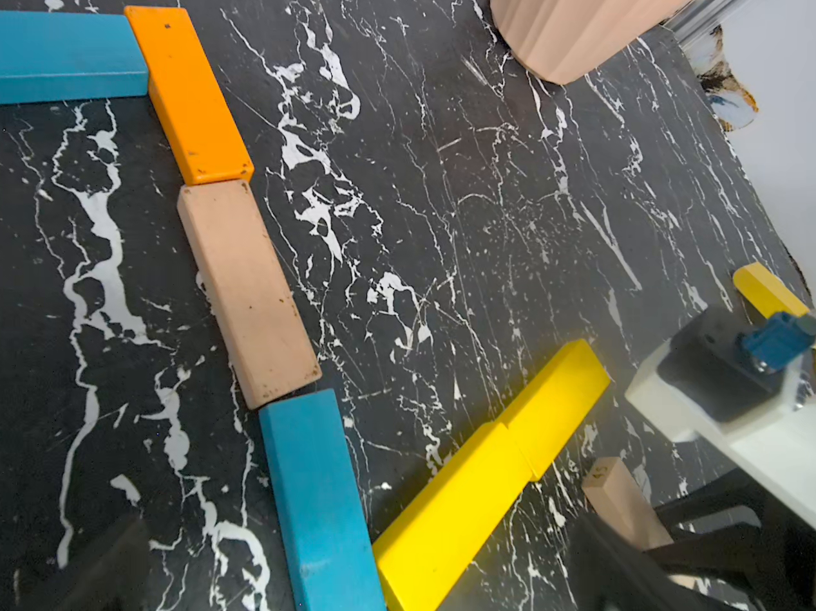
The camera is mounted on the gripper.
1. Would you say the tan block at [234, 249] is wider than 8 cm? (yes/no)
no
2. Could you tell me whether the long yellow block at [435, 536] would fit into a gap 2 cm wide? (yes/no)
no
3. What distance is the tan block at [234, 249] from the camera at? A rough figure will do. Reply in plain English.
18 cm.
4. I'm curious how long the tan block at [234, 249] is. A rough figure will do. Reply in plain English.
Looks like 9 cm.
